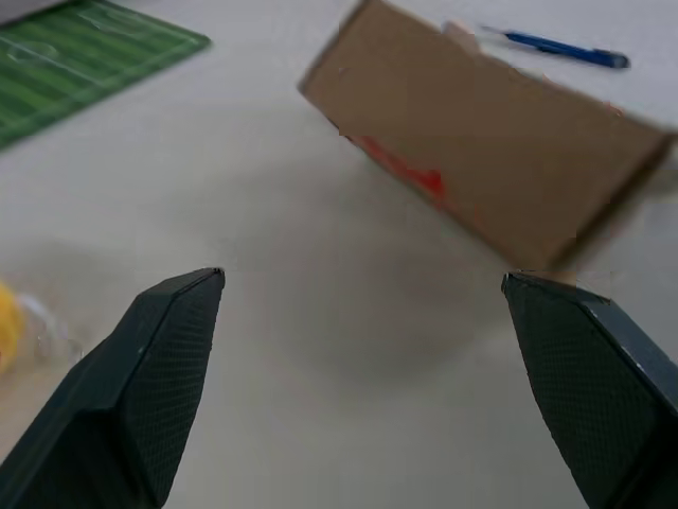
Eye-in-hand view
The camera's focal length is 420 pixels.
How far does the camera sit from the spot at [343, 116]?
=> 21.0 cm
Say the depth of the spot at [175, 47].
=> 38.5 cm
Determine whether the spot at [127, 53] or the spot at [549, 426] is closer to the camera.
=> the spot at [549, 426]
